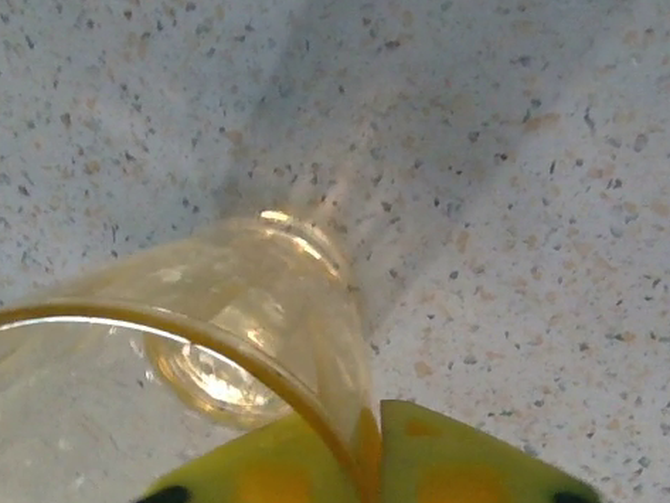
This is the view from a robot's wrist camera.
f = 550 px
### dist the surface at <504, 377> to the yellow cup near <193, 356> (cm)? Number only.
8.0

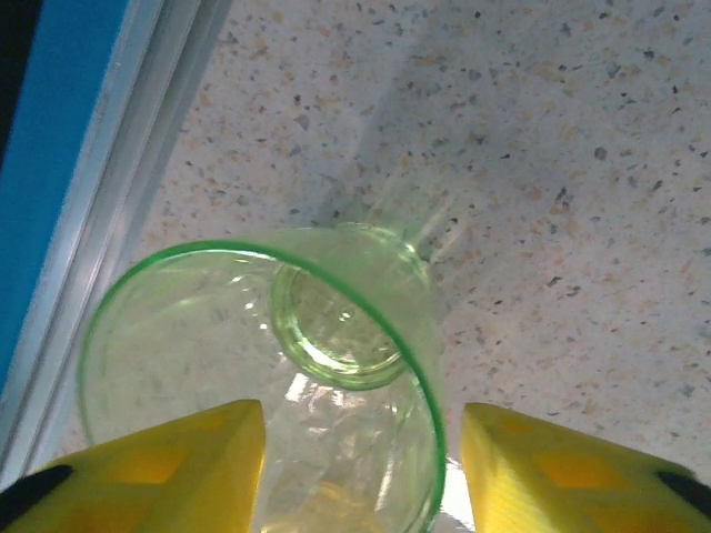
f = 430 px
### dist the surface at <604, 408> to the yellow-green cup near <334, 334> (cm)? Number only.
9.2

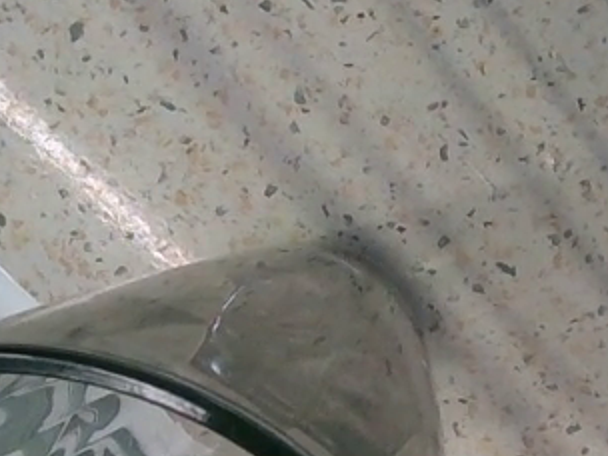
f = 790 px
### dist the surface at <159, 31> to the surface at <337, 43> (cm)? Number only.
4.5

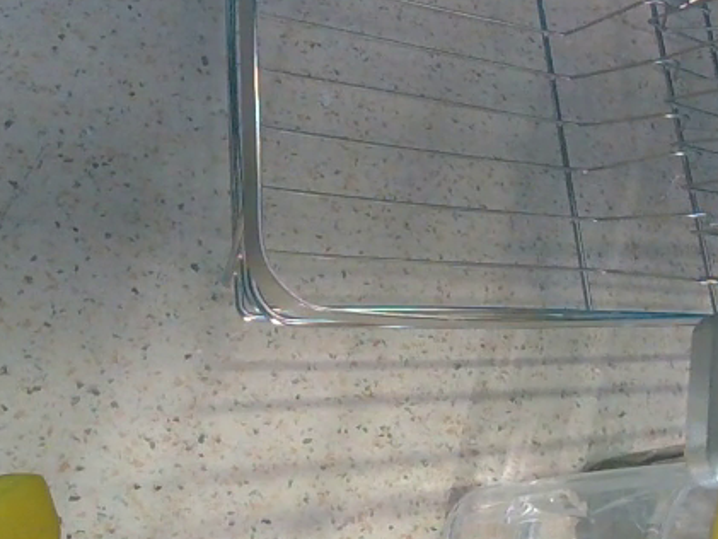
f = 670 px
### dist the surface at <113, 406> to the surface at <193, 399> (cm)? Number only.
3.2

